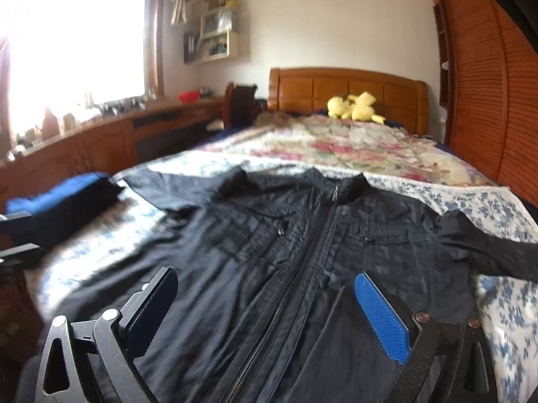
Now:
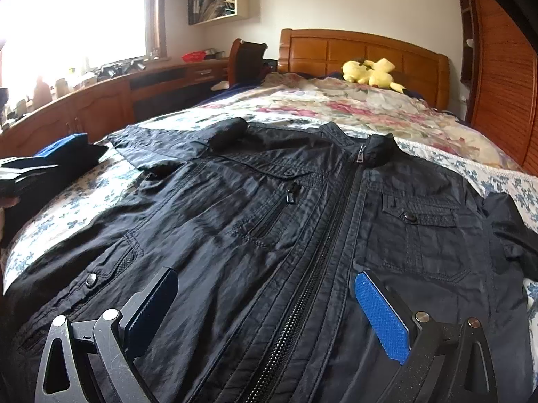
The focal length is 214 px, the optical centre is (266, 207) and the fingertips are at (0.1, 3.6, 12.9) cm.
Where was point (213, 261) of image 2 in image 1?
[235, 272]
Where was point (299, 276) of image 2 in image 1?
[288, 279]
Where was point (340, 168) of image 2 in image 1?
[319, 206]
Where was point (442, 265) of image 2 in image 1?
[390, 269]
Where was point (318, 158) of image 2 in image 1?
[302, 200]
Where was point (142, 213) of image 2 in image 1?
[177, 244]
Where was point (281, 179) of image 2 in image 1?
[274, 218]
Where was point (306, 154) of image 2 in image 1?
[292, 197]
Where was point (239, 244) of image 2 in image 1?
[250, 261]
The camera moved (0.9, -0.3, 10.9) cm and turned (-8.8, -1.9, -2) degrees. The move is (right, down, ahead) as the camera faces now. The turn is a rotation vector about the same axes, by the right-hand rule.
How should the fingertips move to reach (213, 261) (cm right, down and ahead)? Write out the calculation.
Same point in image 1: (235, 272)
Lens distortion: small
Corrected for the turn = (235, 272) rotated by (8.8, 1.9, 2) degrees = (242, 236)
Shift in x = 242 - 213 = 29 px
Pixels from centre = 242 - 266 = -24 px
Depth = (focal length · move right - pixels from centre · move ahead) / shift = (214 · 0.9 - (-24) · 10.9) / 29 = (192.6 - (-261.6)) / 29 = 454.2 / 29 = 15.7 cm
Right of the camera ≈ -4.1 cm
Down from the camera ≈ 4.1 cm
From the fingertips = (right, down, depth) - fingertips = (-4.1, 4.1, 15.7) - (0.1, 3.6, 12.9) = (-4.2, 0.5, 2.8) cm
Between the fingers? no
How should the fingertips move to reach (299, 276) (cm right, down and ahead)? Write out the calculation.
Same point in image 1: (288, 279)
Lens distortion: small
Corrected for the turn = (288, 279) rotated by (8.8, 1.9, 2) degrees = (292, 245)
Shift in y = 245 - 276 = -31 px
Pixels from centre = 245 - 207 = 38 px
Depth = (focal length · move down - pixels from centre · move ahead) / shift = (214 · (-0.3) - 38 · 10.9) / (-31) = (-64.2 - 414.2) / (-31) = -478.4 / (-31) = 15.4 cm
Right of the camera ≈ 2.5 cm
Down from the camera ≈ 5.2 cm
From the fingertips = (right, down, depth) - fingertips = (2.5, 5.2, 15.4) - (0.1, 3.6, 12.9) = (2.4, 1.6, 2.5) cm
Between the fingers? no
